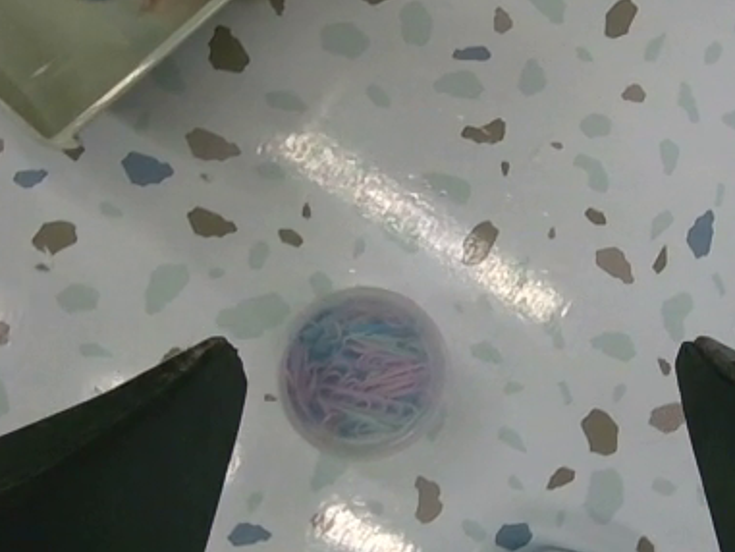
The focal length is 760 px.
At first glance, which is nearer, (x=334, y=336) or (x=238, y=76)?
(x=334, y=336)

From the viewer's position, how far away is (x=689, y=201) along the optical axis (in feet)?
1.06

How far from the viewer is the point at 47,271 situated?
30.5cm

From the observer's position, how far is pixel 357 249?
1.030 feet

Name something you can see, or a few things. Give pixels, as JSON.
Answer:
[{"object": "clear cup", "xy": [363, 369]}]

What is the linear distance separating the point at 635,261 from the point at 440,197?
0.299 ft

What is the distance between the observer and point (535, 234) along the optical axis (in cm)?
31.9

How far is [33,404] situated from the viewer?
305mm

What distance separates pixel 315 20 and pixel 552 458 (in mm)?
209

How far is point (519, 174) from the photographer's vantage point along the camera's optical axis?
1.046 feet

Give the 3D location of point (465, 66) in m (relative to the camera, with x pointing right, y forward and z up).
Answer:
(0.042, 0.317, 0.089)

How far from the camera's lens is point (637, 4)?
0.32 meters

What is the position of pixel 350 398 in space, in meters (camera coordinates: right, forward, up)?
(-0.006, 0.281, -0.045)

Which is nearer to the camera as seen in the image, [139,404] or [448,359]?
[139,404]

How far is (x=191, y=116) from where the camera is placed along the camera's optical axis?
30.9 centimetres

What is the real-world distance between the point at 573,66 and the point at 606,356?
12.7cm

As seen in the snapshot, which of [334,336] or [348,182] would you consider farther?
[348,182]

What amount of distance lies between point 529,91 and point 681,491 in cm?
18.9
